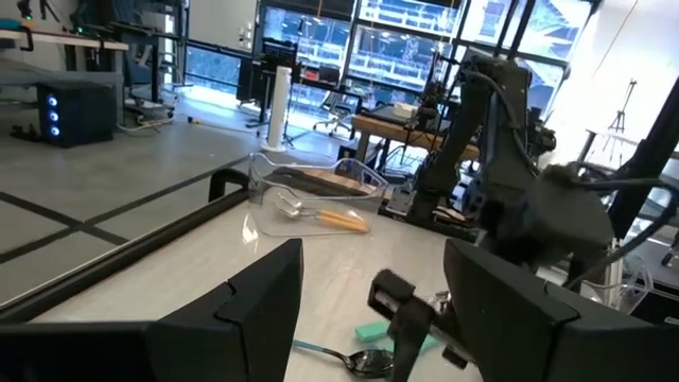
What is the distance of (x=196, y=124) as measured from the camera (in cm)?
406.2

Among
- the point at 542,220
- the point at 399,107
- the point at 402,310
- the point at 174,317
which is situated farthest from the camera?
the point at 399,107

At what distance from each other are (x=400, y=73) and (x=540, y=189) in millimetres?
4408

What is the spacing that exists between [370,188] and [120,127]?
337.3 centimetres

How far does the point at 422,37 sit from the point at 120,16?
10.819 feet

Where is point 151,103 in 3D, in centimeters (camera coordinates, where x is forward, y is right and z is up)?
(390.8, -220.0, 104.1)

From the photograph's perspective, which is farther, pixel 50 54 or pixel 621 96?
pixel 621 96

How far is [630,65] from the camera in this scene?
350.3 cm

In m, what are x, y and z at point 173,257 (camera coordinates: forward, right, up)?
(0.491, -0.244, -0.091)

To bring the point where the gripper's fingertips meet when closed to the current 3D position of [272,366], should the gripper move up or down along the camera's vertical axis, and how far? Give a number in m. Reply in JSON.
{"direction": "down", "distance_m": 0.019}

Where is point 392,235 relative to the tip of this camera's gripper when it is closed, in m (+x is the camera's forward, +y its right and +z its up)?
(0.597, 0.090, -0.065)

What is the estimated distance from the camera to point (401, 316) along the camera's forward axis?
282 mm

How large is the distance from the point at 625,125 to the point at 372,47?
294.1 cm

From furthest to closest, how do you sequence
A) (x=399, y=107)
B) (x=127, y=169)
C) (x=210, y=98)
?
(x=210, y=98) → (x=127, y=169) → (x=399, y=107)

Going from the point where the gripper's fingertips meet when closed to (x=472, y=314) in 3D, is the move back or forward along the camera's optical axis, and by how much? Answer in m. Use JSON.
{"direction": "back", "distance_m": 0.022}

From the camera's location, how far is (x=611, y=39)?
358.4cm

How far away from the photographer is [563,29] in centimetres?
385.6

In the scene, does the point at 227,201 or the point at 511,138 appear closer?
the point at 511,138

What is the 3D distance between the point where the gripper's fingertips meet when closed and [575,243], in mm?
215

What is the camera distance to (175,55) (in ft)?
15.84

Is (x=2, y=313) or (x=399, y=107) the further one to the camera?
(x=399, y=107)

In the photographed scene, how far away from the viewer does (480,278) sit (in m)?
0.08

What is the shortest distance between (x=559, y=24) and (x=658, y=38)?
907 millimetres

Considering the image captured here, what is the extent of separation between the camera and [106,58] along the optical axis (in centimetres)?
318.8

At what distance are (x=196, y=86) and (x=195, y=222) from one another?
200.66 inches

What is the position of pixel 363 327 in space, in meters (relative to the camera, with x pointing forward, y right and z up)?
(0.429, 0.025, -0.166)

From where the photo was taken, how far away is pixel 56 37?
8.564 ft
